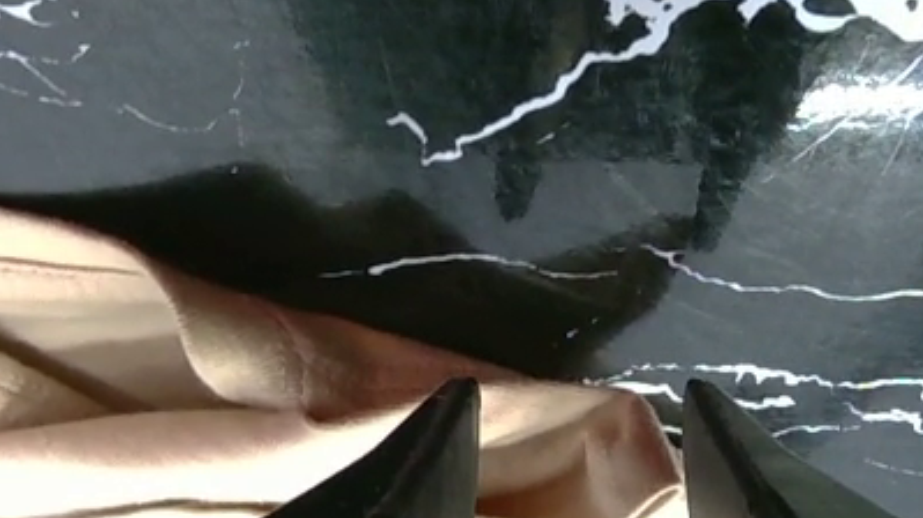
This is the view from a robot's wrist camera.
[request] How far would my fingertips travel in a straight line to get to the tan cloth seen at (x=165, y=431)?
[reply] about 8.3 cm
